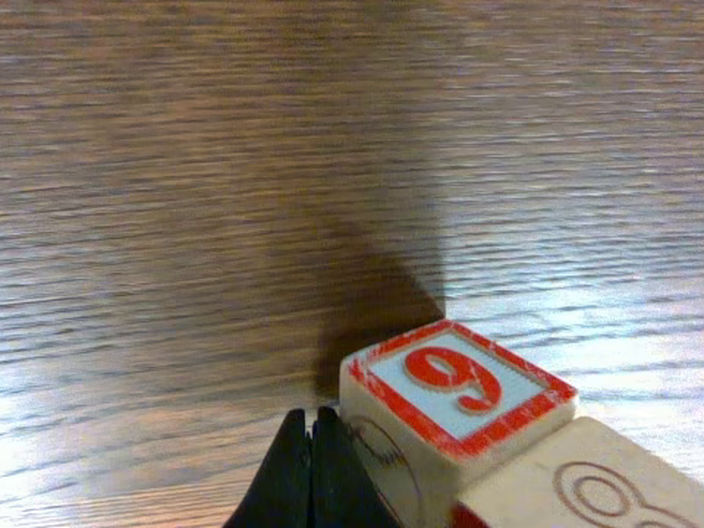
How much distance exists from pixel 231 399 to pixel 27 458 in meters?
0.043

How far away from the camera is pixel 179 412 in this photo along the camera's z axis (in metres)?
0.096

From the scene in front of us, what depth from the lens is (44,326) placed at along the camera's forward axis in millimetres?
83

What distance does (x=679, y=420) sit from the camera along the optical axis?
5.19 inches

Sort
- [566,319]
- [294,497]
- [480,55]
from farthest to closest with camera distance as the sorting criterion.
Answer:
[566,319]
[480,55]
[294,497]

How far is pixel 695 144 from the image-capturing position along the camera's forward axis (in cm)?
10.1

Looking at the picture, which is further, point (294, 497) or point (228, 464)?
point (228, 464)

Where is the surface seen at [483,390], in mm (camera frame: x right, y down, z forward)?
(21, 21, 80)

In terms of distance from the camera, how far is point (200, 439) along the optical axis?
0.326ft

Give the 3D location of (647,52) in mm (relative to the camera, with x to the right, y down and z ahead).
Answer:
(54, -39, 91)

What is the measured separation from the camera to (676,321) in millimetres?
118

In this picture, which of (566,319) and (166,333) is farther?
(566,319)

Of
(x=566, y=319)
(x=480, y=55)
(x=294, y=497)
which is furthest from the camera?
(x=566, y=319)

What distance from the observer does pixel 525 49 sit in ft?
0.279

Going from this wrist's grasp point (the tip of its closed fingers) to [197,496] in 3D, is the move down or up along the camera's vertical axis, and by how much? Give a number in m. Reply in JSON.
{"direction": "down", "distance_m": 0.019}

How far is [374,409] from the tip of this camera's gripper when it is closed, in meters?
0.022

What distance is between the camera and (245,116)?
0.078 meters

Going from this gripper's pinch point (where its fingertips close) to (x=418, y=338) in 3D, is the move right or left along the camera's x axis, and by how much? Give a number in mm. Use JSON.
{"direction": "right", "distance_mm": 21}

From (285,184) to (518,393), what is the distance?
0.173 ft

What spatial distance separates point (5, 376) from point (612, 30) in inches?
5.03

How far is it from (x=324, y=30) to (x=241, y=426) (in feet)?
0.258

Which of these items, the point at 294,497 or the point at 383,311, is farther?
the point at 383,311

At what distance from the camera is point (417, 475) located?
73 mm

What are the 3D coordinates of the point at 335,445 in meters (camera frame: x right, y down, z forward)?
(-0.003, 0.030, 0.078)

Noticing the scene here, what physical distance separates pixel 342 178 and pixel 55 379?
67 mm

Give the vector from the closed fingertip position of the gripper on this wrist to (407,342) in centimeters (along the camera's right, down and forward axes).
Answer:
(1.8, -1.9, -0.3)

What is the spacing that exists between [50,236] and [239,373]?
4.3 cm
